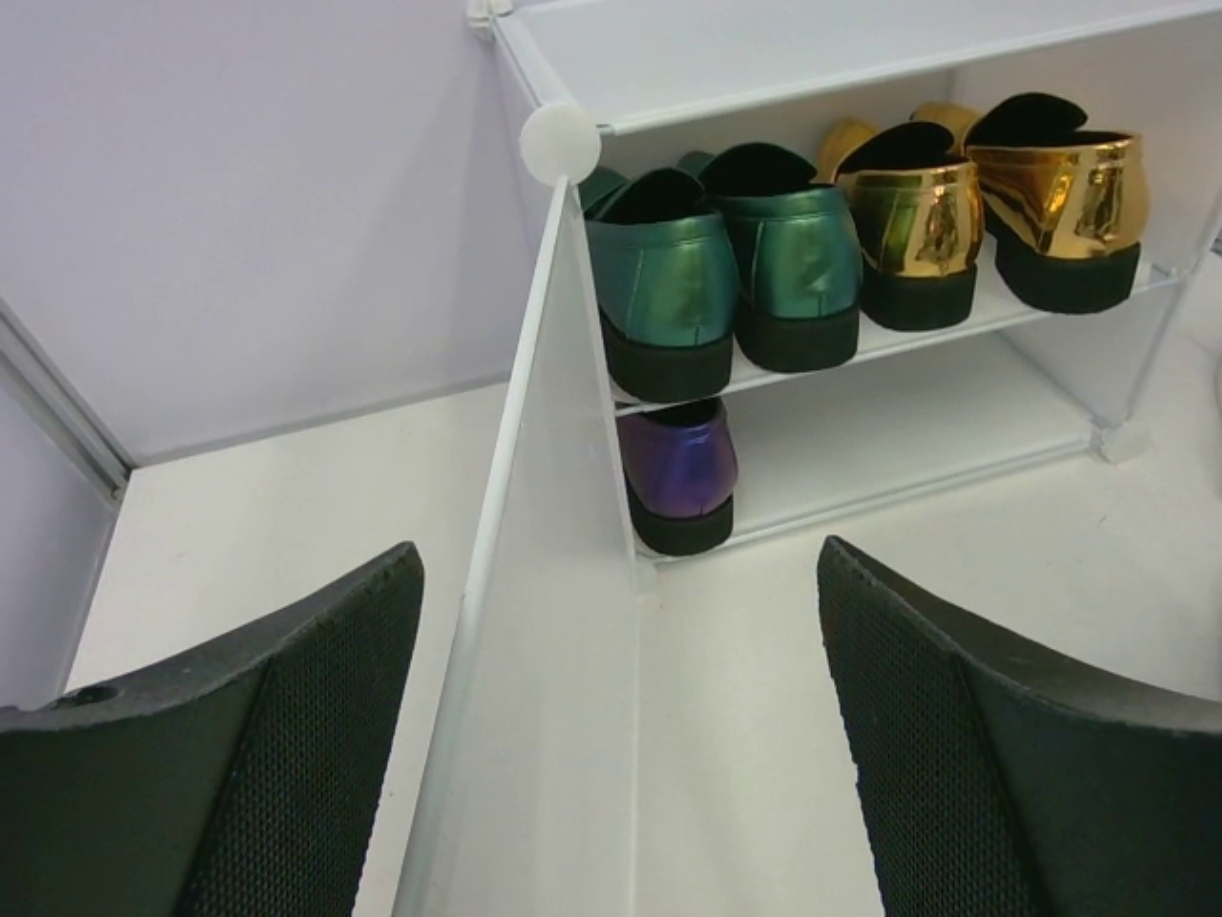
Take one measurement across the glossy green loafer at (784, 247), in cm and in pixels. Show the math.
Real span ~ 15.7 cm
Edge pixels: (750, 143), (825, 368)
Span in the image = sqrt((825 - 750)**2 + (368 - 143)**2) = 237 px
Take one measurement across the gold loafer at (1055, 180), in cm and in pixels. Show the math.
Real span ~ 15.4 cm
Edge pixels: (1010, 98), (1122, 299)
Span in the image = sqrt((1122 - 1010)**2 + (299 - 98)**2) = 230 px
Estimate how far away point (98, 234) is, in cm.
60.1
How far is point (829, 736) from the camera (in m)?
0.460
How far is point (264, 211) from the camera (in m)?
0.620
